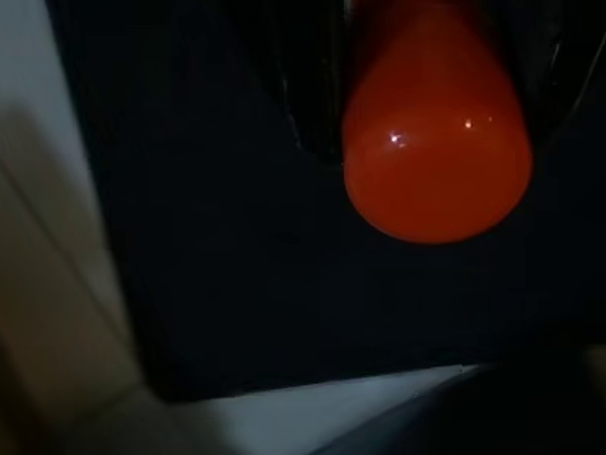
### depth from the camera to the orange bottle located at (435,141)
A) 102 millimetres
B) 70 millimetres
B)

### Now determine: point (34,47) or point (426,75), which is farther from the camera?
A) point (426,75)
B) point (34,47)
B)

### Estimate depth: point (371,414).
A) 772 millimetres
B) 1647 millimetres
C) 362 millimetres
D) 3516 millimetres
A)

